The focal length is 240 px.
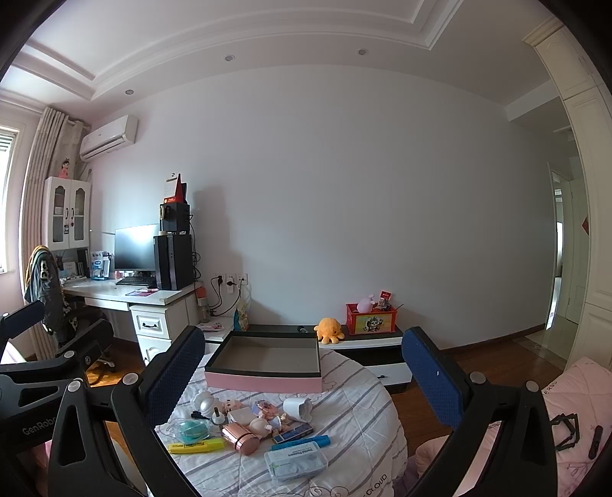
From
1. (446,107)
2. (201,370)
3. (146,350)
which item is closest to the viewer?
(201,370)

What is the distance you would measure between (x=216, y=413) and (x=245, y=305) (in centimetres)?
138.9

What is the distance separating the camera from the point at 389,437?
1.067 ft

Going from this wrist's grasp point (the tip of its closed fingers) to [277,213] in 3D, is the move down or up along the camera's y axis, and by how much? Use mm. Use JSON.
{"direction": "up", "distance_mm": 385}

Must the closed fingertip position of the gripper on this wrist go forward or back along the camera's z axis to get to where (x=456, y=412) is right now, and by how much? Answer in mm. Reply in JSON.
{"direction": "back", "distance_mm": 72}

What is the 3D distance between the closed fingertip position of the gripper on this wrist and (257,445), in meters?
0.345

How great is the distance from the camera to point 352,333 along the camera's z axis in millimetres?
1530

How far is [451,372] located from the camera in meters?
0.070

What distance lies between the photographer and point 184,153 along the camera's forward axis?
1.648 m

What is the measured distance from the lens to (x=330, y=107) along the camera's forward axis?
62.91 inches

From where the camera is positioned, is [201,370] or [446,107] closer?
[201,370]

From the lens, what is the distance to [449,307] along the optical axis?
67.36 inches

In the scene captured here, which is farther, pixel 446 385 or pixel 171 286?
pixel 171 286

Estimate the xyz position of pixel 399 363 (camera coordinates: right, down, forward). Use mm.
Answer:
(634, 653, 1337)

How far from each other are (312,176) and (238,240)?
72.2cm

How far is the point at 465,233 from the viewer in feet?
5.434

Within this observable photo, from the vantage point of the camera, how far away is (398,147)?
1.616 meters

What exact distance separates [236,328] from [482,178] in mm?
2454

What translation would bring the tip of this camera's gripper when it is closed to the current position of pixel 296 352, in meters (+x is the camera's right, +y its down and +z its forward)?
(-0.018, 0.242, 0.564)

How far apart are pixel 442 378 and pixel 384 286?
5.702 ft

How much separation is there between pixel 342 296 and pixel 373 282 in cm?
25.8

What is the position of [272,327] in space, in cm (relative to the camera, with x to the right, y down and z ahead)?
(-21.0, 47.8, 167.6)

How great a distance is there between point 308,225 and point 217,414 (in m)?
1.461

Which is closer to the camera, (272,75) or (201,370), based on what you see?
(201,370)

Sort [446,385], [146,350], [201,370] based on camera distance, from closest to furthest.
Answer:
[446,385] → [201,370] → [146,350]

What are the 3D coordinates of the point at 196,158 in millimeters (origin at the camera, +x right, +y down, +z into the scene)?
(-858, -840, 1652)

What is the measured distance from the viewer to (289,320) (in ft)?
5.700
